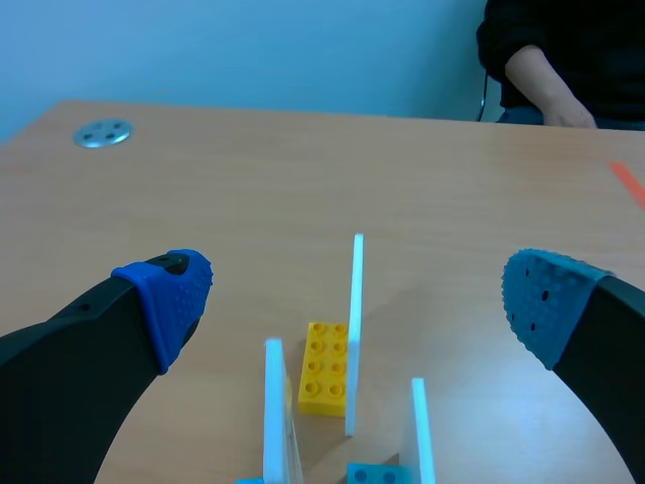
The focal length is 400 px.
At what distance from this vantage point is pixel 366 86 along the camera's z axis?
3.088ft

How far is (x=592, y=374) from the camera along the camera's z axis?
0.288 feet

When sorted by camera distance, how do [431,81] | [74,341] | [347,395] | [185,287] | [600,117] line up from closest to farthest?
[74,341]
[185,287]
[347,395]
[600,117]
[431,81]

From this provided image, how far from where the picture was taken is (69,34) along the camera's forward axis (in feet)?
2.41

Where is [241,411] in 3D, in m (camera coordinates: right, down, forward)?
(-0.058, 0.111, 0.270)

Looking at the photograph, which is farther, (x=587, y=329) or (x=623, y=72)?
(x=623, y=72)

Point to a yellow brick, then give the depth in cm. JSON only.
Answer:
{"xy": [326, 368], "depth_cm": 26.9}

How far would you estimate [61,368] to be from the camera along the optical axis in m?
0.07

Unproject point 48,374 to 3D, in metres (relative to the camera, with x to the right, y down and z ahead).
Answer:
(-0.045, 0.020, 0.064)

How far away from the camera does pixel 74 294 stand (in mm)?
341

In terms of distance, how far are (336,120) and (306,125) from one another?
1.75 inches

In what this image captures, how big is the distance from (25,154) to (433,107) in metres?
0.89

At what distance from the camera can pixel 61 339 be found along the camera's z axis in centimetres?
6.6

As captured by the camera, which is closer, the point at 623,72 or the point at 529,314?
the point at 529,314

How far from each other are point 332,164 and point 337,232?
12.3 centimetres

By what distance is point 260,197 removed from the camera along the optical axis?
17.42 inches

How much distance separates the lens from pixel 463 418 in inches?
10.56

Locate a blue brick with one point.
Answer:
(377, 474)

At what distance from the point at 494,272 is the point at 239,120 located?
404 millimetres
